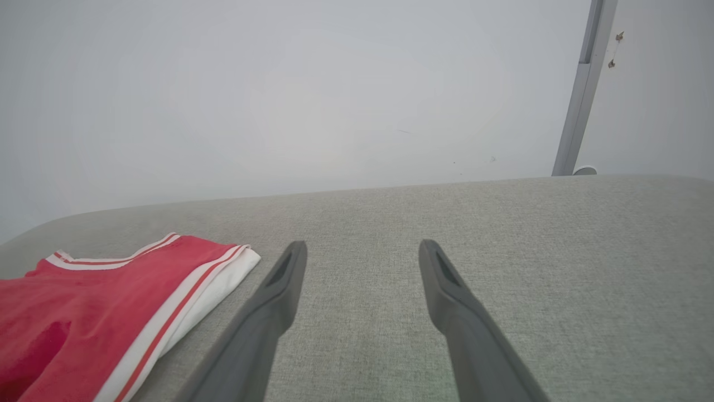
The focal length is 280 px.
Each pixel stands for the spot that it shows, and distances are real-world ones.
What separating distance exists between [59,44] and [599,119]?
0.935m

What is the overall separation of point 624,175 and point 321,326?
14.66 inches

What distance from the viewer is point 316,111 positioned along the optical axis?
1.502 feet

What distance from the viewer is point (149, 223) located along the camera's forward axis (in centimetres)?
36.0

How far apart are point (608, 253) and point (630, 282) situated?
2.9 centimetres

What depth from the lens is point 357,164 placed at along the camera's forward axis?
50.0 cm

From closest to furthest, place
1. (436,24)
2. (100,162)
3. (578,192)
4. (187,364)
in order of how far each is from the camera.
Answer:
(187,364), (578,192), (436,24), (100,162)

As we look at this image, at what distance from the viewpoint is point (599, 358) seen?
14.1 cm

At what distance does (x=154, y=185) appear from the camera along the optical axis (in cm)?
57.2

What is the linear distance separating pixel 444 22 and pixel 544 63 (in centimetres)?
16.0

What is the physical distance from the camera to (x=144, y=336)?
0.166 meters

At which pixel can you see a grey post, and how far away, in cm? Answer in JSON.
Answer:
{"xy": [580, 94], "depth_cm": 44.4}

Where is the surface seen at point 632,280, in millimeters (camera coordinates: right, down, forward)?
(188, 54, 178)

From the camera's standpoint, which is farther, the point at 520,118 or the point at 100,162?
the point at 100,162

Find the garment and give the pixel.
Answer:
[83, 313]

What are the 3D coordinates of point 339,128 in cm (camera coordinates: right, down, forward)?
(-2.7, -12.2, 46.8)

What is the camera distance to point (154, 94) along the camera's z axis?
46.9cm

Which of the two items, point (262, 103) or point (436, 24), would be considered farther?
point (262, 103)

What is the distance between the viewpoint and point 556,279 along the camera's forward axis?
18.7cm
